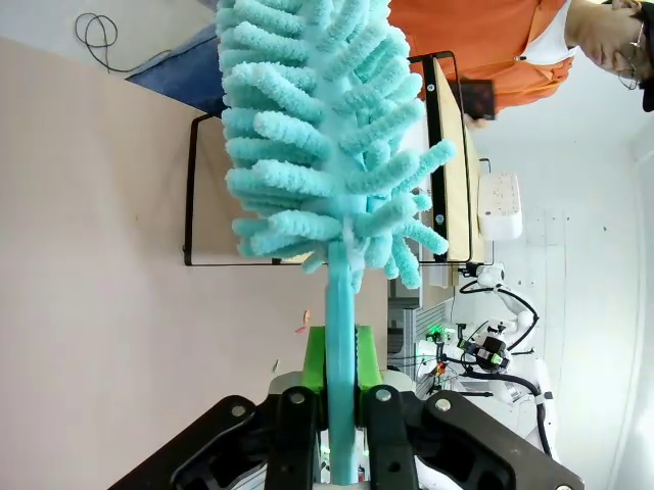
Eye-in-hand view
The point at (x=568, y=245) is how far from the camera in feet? 10.2 feet.
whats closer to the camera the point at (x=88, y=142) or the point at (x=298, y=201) The point at (x=298, y=201).
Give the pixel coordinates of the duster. (x=328, y=153)
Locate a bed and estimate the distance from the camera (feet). This photo doesn't show any bed.
